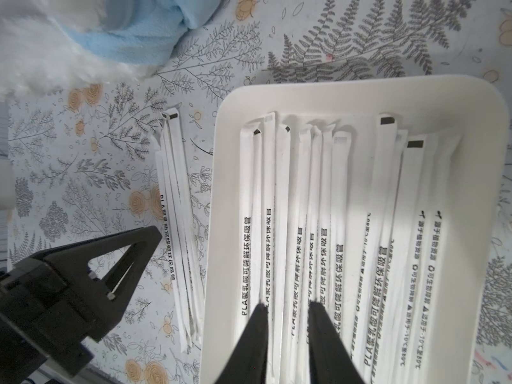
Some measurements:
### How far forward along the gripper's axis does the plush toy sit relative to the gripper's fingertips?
Close to 14.2 cm.

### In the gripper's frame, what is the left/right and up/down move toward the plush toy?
Move 19.0 cm to the left and 11.0 cm up to align with the plush toy.

